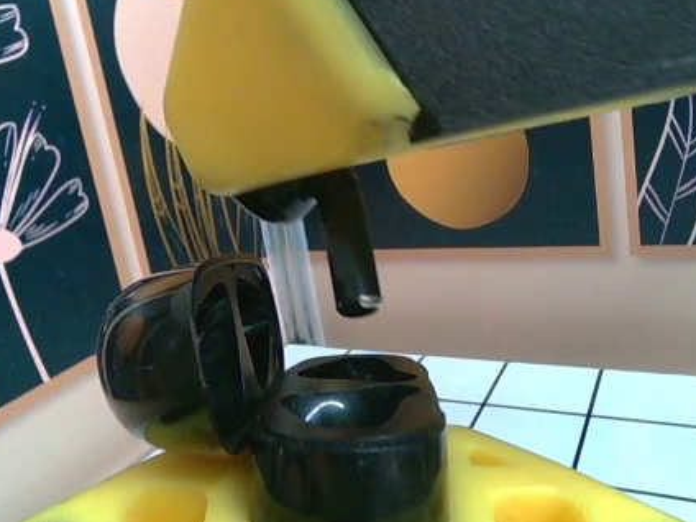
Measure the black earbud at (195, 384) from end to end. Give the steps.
Real span ≈ 2.0 cm
Endpoints: (174, 271), (208, 448)
Span in the image = sqrt((208 - 174)^2 + (448 - 271)^2) = 180 px
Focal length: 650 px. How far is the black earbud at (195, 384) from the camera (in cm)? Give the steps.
Distance = focal length * real span / span in the image = 650 * 2.0 / 180 = 7.2 cm
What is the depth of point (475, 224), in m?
0.785
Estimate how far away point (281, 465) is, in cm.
6.3
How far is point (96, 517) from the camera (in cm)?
6.6
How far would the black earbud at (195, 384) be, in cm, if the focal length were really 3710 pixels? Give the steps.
Distance = focal length * real span / span in the image = 3710 * 2.0 / 180 = 41.2 cm
